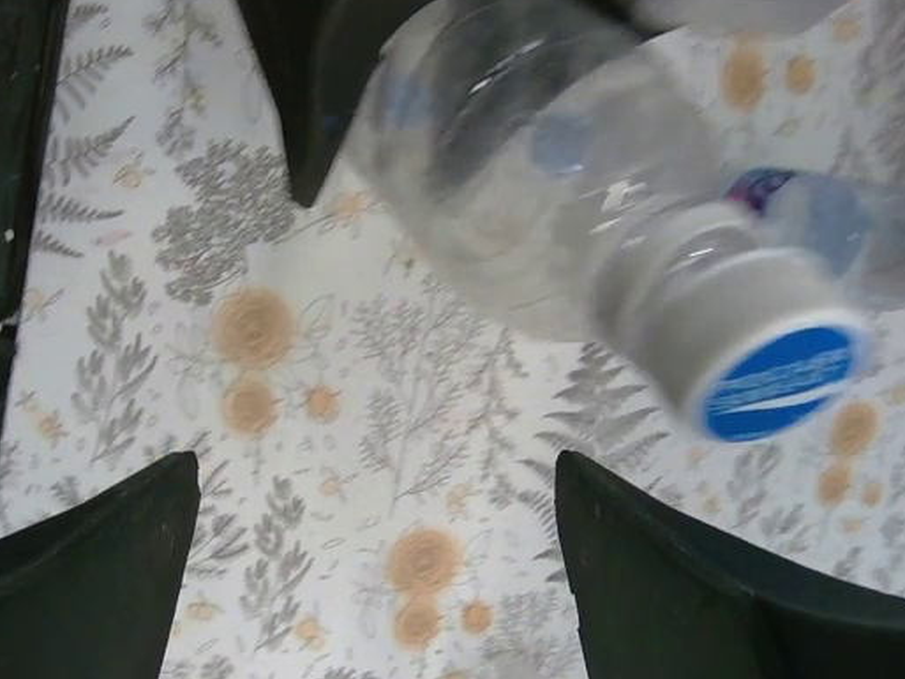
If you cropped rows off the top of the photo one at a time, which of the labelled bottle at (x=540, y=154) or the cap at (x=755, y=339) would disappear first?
the labelled bottle
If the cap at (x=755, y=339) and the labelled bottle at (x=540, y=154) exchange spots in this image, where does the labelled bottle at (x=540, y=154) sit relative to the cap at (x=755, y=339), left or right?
right
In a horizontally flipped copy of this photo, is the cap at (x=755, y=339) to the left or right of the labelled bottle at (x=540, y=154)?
left
